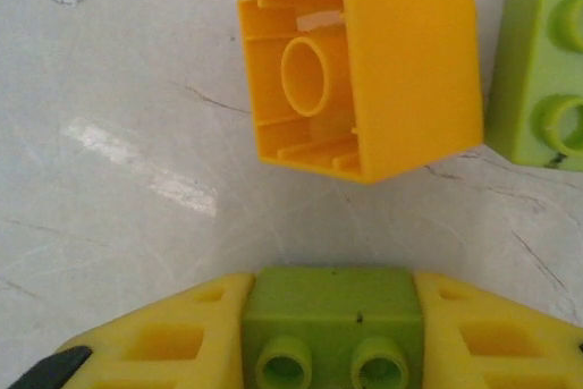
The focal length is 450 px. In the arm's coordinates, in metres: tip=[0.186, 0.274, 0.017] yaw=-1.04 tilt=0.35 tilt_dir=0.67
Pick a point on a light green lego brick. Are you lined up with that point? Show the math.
Light green lego brick: pixel (330, 310)
Spot straight below the gripper: (331, 297)
Gap right in the picture ≈ 0.001 m
Gap up in the picture ≈ 0.005 m (measured in the arm's xy plane; from this camera angle, the point appears below the landing spot)
Picture right, in the arm's axes = (cos(yaw), sin(yaw)) = (cos(-1.04), sin(-1.04)) = (0.506, -0.862)
Picture up, in the arm's axes = (-sin(yaw), cos(yaw)) = (0.862, 0.506)
Move = gap right × picture right + gap up × picture up = 0.001 × (0.506, -0.862) + 0.005 × (0.862, 0.506) = (0.005, 0.002) m
New position = tip + move = (0.186, 0.274) + (0.005, 0.002) = (0.191, 0.276) m
Length of the move = √(0.005² + 0.002²) = 0.005 m
Lined up (within 0.02 m)? 0.005 < 0.02, so yes
